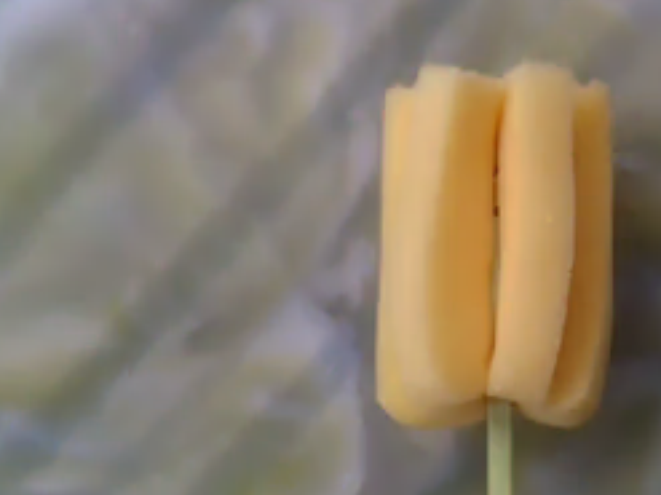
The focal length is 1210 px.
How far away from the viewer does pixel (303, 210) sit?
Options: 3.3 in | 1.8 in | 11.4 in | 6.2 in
11.4 in

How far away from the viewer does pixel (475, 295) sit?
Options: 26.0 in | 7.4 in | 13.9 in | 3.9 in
7.4 in

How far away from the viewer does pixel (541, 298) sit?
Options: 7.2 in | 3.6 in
7.2 in

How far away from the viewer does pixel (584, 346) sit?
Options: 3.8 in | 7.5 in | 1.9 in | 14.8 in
7.5 in

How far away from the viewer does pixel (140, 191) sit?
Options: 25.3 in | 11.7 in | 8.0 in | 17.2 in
11.7 in

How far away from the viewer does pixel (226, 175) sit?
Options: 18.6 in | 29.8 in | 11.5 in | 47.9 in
11.5 in

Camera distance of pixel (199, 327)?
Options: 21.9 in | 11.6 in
11.6 in

